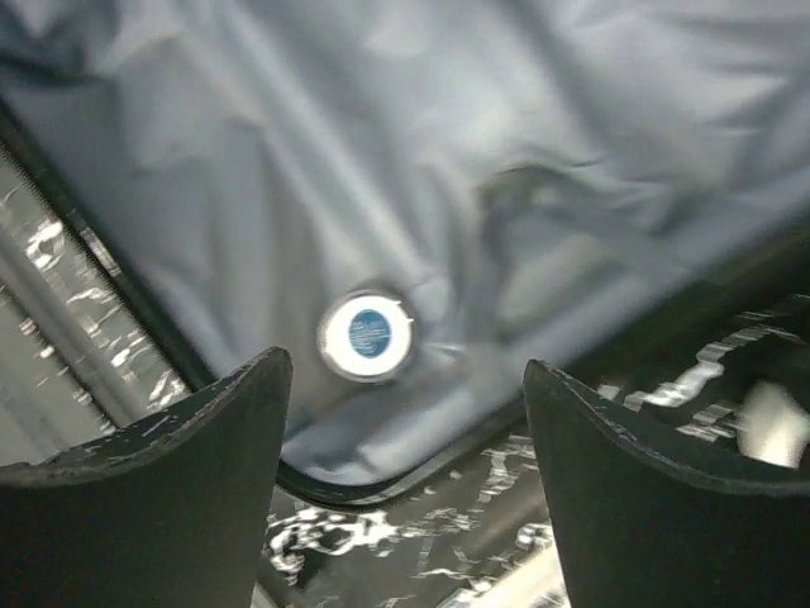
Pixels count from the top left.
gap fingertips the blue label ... 197 millimeters.
